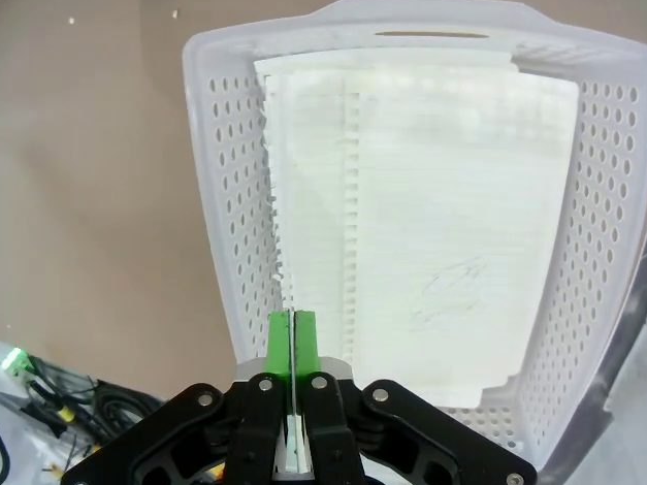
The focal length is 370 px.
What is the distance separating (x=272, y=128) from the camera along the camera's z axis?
0.207 metres

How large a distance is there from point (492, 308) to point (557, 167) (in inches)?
4.16

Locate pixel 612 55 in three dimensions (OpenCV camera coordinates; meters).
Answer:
(0.129, -0.085, 0.116)

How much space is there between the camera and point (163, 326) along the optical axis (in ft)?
1.024

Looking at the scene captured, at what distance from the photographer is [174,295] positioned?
0.964ft

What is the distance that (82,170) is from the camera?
10.28 inches

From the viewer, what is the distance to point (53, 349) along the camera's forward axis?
1.245 feet

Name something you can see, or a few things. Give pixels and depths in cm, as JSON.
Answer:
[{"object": "basket", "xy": [218, 199], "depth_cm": 17.0}]

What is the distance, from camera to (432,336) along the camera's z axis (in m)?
0.258

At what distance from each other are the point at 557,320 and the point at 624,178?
0.382 ft

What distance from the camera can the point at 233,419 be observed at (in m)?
0.094

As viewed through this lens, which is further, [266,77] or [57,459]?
[57,459]

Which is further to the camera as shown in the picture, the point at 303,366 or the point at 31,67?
the point at 31,67

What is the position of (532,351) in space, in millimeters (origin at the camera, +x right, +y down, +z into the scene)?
(162, 84, 251)

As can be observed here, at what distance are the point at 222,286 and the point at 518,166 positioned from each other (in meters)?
0.181

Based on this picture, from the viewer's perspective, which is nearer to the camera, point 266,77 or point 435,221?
point 266,77

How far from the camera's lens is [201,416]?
0.089 meters

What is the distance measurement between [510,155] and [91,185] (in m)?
0.307
